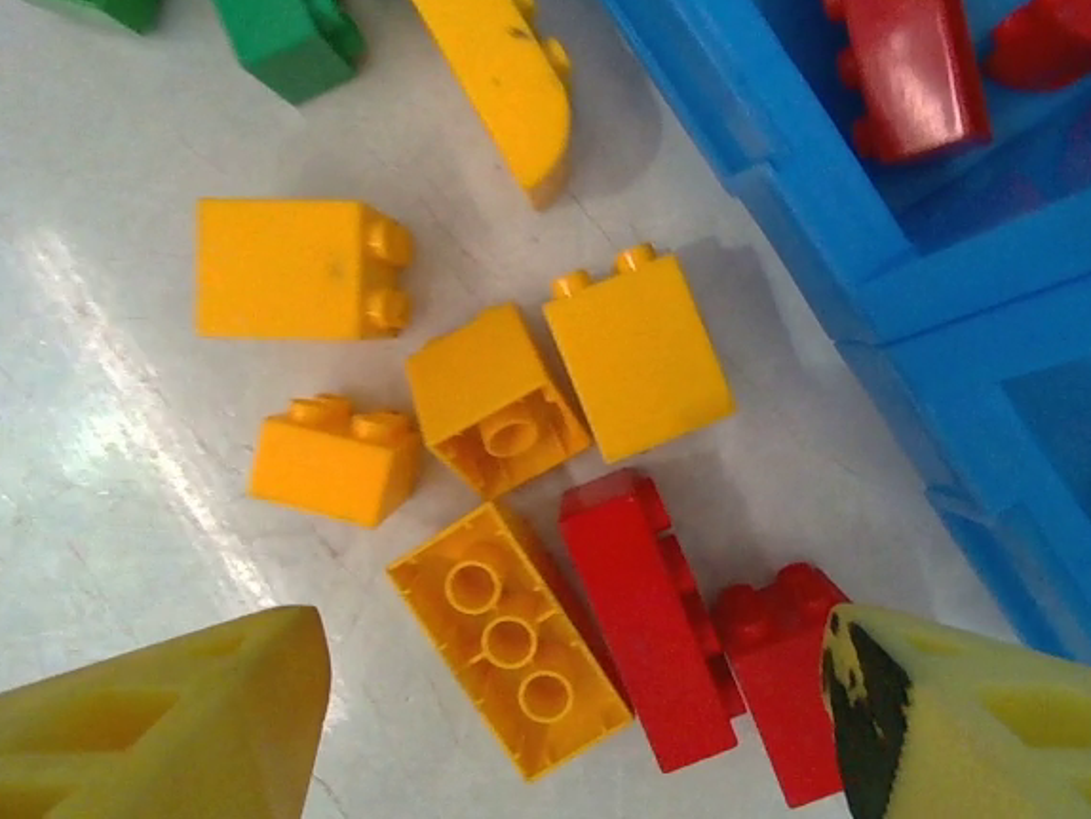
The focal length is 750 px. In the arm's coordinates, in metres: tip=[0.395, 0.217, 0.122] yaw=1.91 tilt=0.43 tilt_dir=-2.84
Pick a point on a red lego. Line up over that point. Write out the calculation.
Red lego: pixel (637, 580)
Spot straight below the gripper: (567, 510)
Error right in the picture ≈ 0.016 m
Error up in the picture ≈ -0.015 m
Picture right, in the arm's axes = (cos(yaw), sin(yaw)) = (cos(1.91), sin(1.91)) = (-0.333, 0.943)
Picture up, in the arm's axes = (-sin(yaw), cos(yaw)) = (-0.943, -0.333)
Move = error right × picture right + error up × picture up = 0.016 × (-0.333, 0.943) + (-0.015) × (-0.943, -0.333) = (0.009, 0.020) m
Goal = tip + move = (0.395, 0.217) + (0.009, 0.020) = (0.404, 0.237) m
Distance to move = √(0.009² + 0.020²) = 0.022 m
Lined up to begin with (within 0.02 m)? 0.022 ≥ 0.02, so no
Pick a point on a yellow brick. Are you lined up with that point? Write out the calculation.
Yellow brick: pixel (287, 268)
Spot straight below the gripper: (567, 510)
Error right in the picture ≈ -0.062 m
Error up in the picture ≈ 0.056 m
Picture right, in the arm's axes = (cos(yaw), sin(yaw)) = (cos(1.91), sin(1.91)) = (-0.333, 0.943)
Picture up, in the arm's axes = (-sin(yaw), cos(yaw)) = (-0.943, -0.333)
Move = error right × picture right + error up × picture up = -0.062 × (-0.333, 0.943) + 0.056 × (-0.943, -0.333) = (-0.032, -0.077) m
Goal = tip + move = (0.395, 0.217) + (-0.032, -0.077) = (0.363, 0.140) m
Distance to move = √((-0.032)² + (-0.077)²) = 0.083 m
Lined up (within 0.02 m)? 0.083 ≥ 0.02, so no
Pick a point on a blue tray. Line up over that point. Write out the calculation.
Blue tray: pixel (911, 259)
Spot straight below the gripper: (567, 510)
Error right in the picture ≈ 0.061 m
Error up in the picture ≈ 0.053 m
Picture right, in the arm's axes = (cos(yaw), sin(yaw)) = (cos(1.91), sin(1.91)) = (-0.333, 0.943)
Picture up, in the arm's axes = (-sin(yaw), cos(yaw)) = (-0.943, -0.333)
Move = error right × picture right + error up × picture up = 0.061 × (-0.333, 0.943) + 0.053 × (-0.943, -0.333) = (-0.070, 0.040) m
Goal = tip + move = (0.395, 0.217) + (-0.070, 0.040) = (0.325, 0.257) m
Distance to move = √((-0.070)² + 0.040²) = 0.081 m
Lined up to begin with (within 0.02 m)? 0.081 ≥ 0.02, so no
